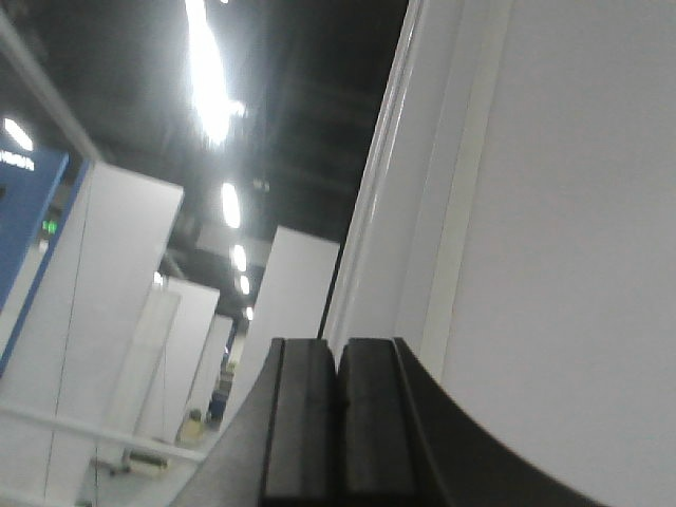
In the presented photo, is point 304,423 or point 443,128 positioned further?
point 443,128

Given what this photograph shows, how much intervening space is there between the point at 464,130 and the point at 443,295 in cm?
20.6

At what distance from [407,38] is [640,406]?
428mm

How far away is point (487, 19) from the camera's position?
0.636 m

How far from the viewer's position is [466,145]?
0.619 m

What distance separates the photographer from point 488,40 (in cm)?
67.5

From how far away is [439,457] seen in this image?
7.1 cm

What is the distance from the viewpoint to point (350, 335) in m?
0.496

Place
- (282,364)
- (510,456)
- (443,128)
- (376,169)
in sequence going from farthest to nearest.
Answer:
(443,128)
(376,169)
(282,364)
(510,456)

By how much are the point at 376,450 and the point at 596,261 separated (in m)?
0.607

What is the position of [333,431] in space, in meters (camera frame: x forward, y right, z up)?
(0.082, -0.001, -0.031)

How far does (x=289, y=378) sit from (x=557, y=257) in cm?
57.3

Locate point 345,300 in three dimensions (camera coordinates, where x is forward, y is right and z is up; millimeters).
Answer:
(519, 4, -63)

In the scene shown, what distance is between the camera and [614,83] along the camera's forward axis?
2.251 feet

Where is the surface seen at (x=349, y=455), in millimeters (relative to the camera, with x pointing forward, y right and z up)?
(77, 1, -32)

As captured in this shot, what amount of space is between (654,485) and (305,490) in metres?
0.501

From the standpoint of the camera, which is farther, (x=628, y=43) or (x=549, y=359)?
(x=628, y=43)

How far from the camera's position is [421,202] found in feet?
1.876

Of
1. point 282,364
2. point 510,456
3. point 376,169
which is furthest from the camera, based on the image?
point 376,169

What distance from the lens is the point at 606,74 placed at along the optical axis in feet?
2.265

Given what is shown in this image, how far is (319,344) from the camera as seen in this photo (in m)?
0.106

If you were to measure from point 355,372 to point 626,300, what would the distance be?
57.9cm

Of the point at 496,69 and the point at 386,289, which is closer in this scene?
the point at 386,289
